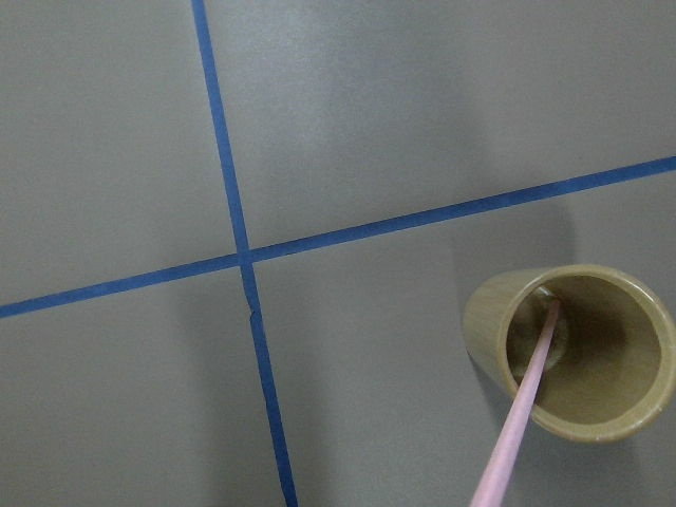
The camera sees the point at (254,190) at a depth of 378 millimeters.
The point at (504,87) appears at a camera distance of 362 millimeters.
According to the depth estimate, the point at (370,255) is 366 millimeters from the camera.
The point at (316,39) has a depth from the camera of 379 millimeters.
